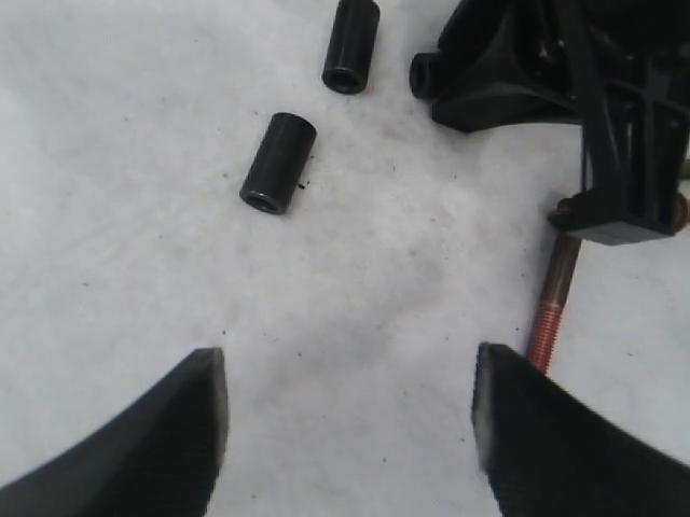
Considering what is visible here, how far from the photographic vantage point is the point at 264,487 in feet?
0.581

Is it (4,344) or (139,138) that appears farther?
(139,138)

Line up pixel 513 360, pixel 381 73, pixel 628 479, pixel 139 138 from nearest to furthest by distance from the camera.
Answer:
pixel 628 479 < pixel 513 360 < pixel 139 138 < pixel 381 73

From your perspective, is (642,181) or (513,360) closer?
(513,360)

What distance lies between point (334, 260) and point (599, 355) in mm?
121

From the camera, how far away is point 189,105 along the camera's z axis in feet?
0.639

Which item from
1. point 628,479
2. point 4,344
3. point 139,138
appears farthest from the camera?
point 139,138

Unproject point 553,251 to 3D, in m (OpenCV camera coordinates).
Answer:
(0.086, 0.007, 0.222)

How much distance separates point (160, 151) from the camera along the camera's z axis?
0.618ft

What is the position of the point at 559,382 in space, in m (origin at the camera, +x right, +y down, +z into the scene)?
(0.086, 0.060, 0.217)

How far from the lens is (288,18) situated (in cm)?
21.3

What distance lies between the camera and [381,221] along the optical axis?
20.8 centimetres

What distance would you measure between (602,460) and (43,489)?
72mm

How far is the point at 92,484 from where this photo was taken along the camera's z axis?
0.223ft

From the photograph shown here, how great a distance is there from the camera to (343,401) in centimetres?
19.0

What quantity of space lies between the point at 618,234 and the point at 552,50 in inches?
2.33

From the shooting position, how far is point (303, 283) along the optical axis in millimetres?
194

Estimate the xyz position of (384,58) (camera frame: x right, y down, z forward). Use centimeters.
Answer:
(1.6, -7.4, 22.3)

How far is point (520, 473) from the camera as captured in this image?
0.307ft

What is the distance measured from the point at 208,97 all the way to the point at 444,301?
0.389 feet

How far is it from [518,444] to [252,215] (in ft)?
0.413

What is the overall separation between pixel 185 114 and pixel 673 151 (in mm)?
153

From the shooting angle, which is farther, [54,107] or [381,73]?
[381,73]
